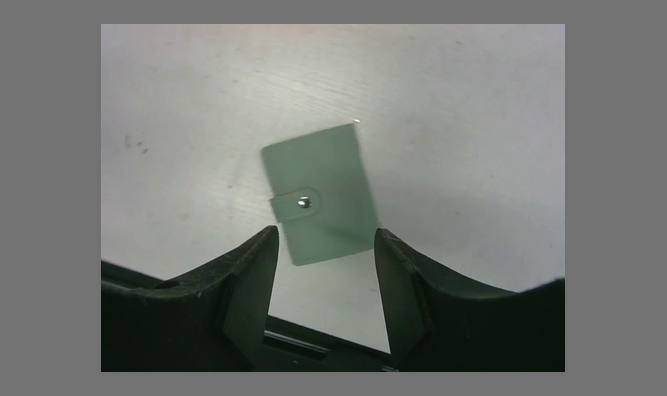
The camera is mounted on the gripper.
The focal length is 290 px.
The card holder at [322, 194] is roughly 9 cm across.
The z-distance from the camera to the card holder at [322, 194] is 25 cm.
